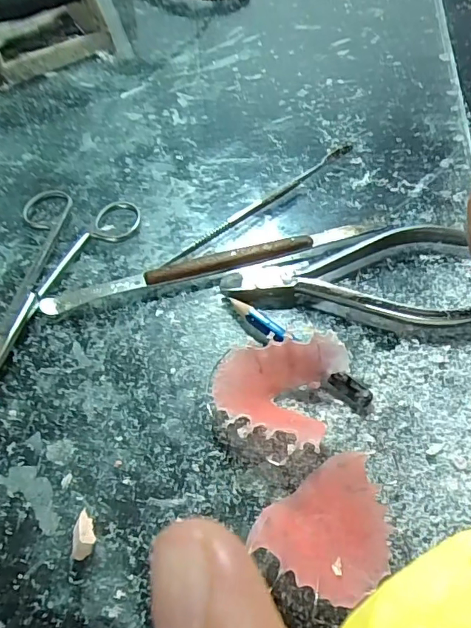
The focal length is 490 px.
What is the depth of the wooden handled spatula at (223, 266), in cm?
23.9
